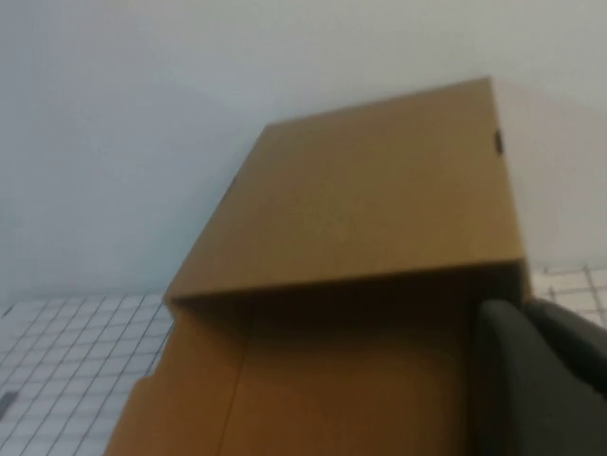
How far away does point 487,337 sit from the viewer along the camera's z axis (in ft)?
0.341

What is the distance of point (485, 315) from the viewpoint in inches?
4.24

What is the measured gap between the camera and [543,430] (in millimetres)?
47

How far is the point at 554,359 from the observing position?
0.080 m

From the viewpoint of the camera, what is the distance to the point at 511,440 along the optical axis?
48 millimetres

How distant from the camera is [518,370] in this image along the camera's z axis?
0.242ft

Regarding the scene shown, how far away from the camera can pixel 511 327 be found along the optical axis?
0.306 ft

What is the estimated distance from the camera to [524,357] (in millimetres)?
79

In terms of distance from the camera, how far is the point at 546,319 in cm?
9.9
